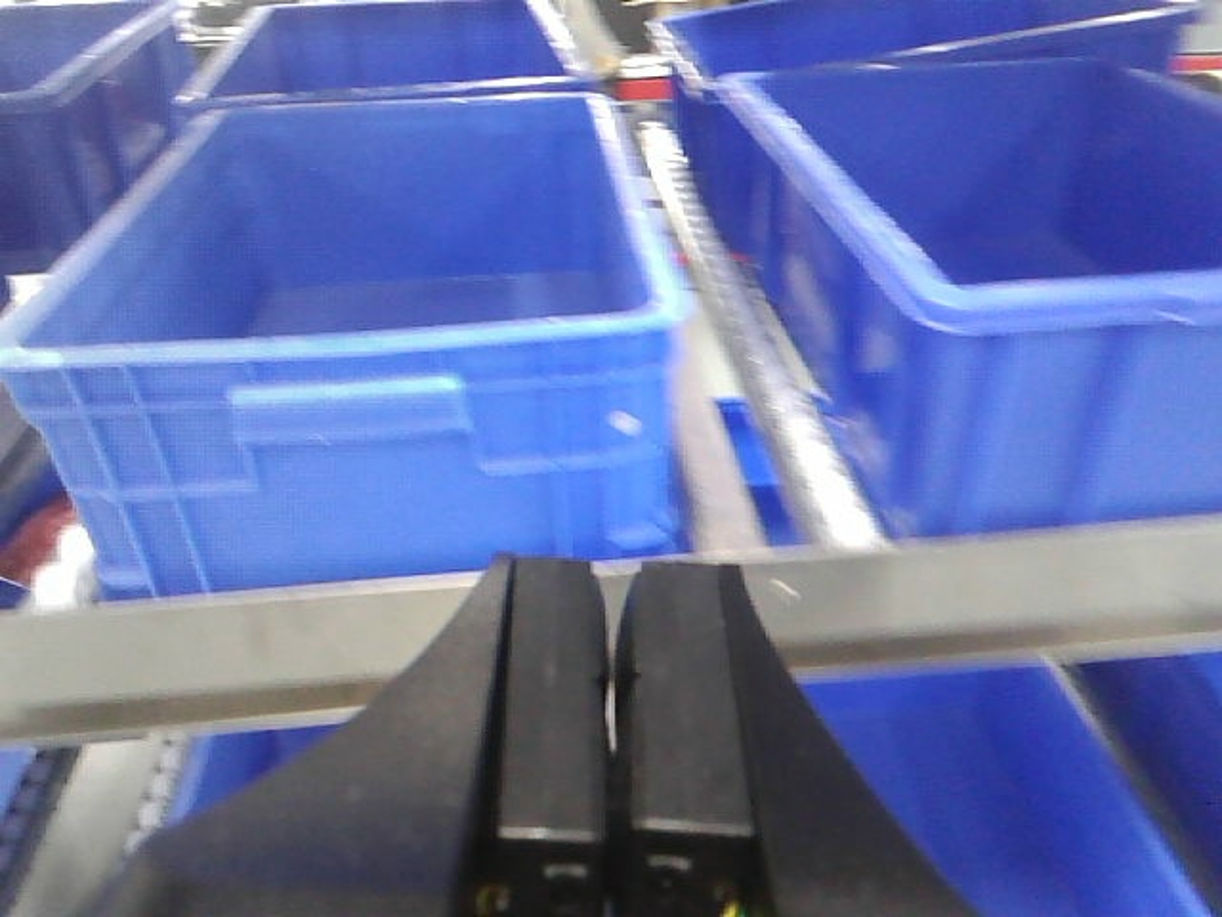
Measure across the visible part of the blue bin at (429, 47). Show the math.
Actual span ~ 34.6 cm
Opposite edges: (212, 60), (570, 40)
Span in pixels = sqrt((570 - 212)**2 + (60 - 40)**2) = 359 px
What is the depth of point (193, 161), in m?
0.67
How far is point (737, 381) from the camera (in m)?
0.74
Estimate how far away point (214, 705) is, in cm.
51.0
